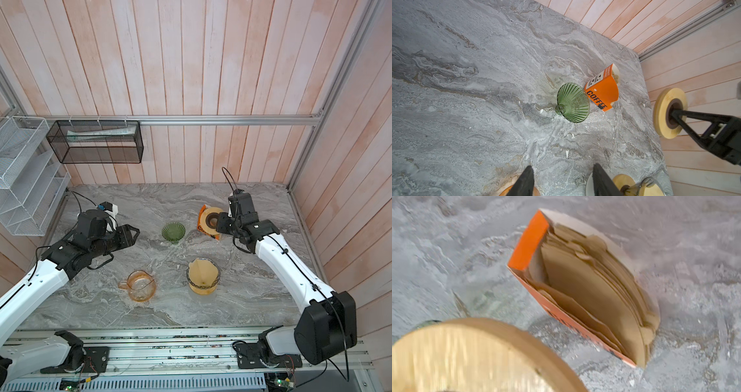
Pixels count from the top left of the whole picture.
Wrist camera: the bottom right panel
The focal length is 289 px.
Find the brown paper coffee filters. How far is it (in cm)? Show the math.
Location: (597, 290)
Edge pixels: (542, 243), (654, 330)
Span in the image = √((654 - 542)² + (330 - 243)²) = 142 px
True span ≈ 12.1 cm
Depth = focal length × true span / span in the image = 289 × 12.1 / 142 = 24.6 cm
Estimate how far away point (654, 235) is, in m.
0.32
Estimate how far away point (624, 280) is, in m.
0.24
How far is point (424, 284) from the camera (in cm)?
40.9
